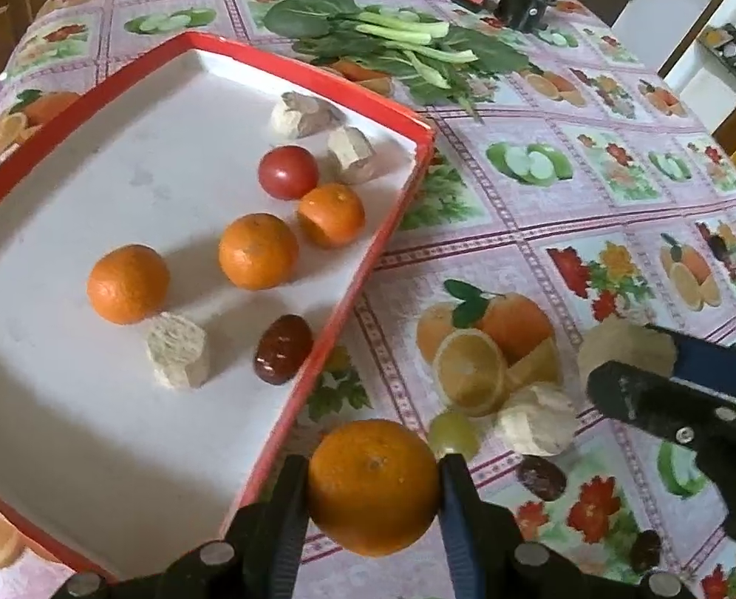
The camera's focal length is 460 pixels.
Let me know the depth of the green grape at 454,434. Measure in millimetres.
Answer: 187
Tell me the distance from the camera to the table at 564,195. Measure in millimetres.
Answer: 319
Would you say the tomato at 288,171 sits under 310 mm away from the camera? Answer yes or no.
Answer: yes
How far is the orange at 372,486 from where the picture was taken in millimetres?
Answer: 98
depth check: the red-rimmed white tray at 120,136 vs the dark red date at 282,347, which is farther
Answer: red-rimmed white tray
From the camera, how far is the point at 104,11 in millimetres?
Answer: 325
